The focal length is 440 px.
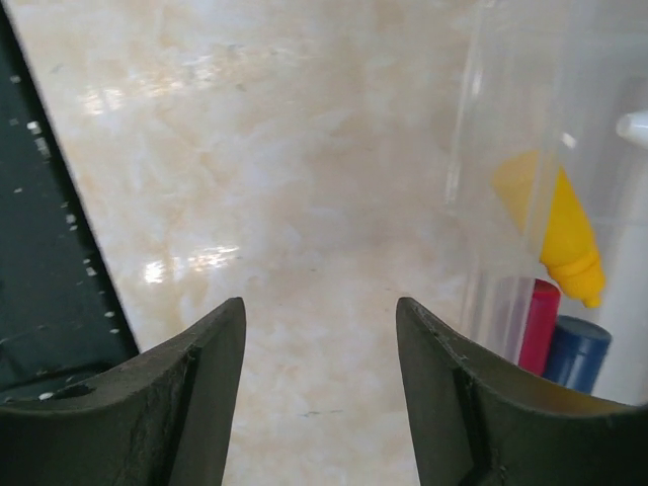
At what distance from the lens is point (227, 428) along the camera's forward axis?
0.12 metres

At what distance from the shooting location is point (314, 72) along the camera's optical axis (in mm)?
210

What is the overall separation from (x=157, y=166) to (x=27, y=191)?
66 mm

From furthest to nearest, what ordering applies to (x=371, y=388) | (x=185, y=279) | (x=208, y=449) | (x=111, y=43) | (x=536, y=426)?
(x=371, y=388) → (x=185, y=279) → (x=111, y=43) → (x=208, y=449) → (x=536, y=426)

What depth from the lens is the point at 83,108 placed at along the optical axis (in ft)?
0.69

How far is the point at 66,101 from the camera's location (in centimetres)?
21.0

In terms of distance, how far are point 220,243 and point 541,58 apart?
0.19 meters

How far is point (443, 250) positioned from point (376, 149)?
0.07 metres

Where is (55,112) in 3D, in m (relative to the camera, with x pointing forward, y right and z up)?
(0.212, -0.129, 0.063)

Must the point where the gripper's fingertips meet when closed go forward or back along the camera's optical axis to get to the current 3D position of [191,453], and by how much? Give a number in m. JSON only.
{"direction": "back", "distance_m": 0.061}

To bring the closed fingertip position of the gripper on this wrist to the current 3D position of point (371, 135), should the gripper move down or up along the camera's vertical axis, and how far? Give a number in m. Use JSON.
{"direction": "up", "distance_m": 0.075}

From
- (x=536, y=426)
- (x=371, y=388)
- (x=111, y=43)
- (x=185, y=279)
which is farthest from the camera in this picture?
(x=371, y=388)

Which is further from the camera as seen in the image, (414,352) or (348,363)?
(348,363)

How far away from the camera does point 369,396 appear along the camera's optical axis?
0.26m

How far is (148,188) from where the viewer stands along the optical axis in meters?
0.22

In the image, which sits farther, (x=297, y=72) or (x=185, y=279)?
(x=185, y=279)

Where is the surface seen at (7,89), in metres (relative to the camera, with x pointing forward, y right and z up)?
(0.207, -0.148, 0.072)

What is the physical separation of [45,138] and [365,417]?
0.760ft

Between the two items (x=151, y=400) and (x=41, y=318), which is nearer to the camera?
(x=151, y=400)

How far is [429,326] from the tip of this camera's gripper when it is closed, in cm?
4.7

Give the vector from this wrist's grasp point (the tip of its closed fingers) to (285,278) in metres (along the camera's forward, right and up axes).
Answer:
(0.090, -0.020, 0.002)

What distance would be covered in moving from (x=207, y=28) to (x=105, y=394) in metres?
0.18

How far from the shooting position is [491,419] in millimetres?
64

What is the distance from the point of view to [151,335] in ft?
0.81

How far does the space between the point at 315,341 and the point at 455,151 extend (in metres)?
0.13

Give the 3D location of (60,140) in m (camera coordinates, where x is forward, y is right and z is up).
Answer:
(0.215, -0.129, 0.050)

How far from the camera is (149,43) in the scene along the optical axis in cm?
20.4
